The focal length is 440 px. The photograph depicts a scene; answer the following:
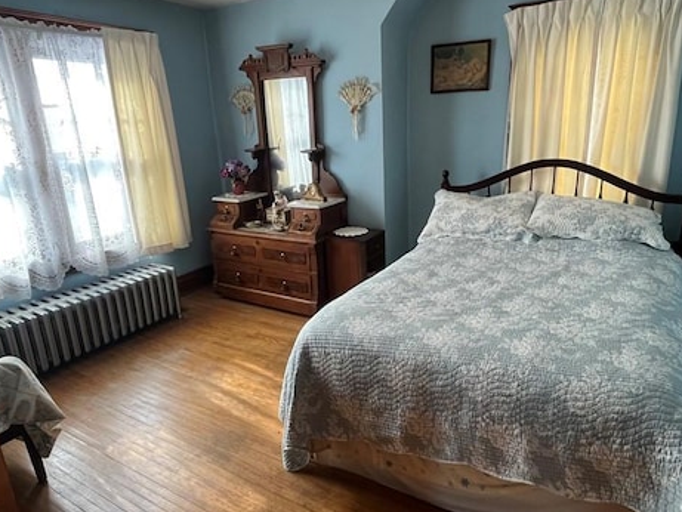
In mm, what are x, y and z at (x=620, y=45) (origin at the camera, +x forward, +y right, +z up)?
(2589, 1713, 1288)

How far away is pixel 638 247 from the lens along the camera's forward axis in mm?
2379

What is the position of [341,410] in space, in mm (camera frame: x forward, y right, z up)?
(1685, 4, -592)

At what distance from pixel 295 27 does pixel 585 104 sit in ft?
7.32

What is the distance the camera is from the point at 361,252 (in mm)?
3269

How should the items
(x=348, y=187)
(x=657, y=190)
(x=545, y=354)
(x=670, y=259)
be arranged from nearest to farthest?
(x=545, y=354) < (x=670, y=259) < (x=657, y=190) < (x=348, y=187)

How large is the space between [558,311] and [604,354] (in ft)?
1.17

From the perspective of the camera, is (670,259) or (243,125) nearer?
(670,259)

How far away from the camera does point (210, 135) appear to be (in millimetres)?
4132

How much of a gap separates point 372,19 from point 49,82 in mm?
2163

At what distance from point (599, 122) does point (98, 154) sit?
342cm

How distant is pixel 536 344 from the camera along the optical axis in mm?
1470

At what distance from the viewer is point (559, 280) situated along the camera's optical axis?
2.04 m

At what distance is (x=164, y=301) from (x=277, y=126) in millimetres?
1706

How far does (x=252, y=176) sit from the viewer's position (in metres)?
3.94

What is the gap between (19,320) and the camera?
8.65 feet

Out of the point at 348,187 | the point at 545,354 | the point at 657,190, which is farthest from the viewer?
the point at 348,187

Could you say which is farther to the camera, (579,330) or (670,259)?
(670,259)

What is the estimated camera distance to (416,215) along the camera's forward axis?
3.77 metres

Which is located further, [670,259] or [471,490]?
[670,259]

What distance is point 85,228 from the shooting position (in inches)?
124

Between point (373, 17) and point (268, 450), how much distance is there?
9.29 feet

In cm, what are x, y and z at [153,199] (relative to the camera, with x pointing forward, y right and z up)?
(351, -147, 45)
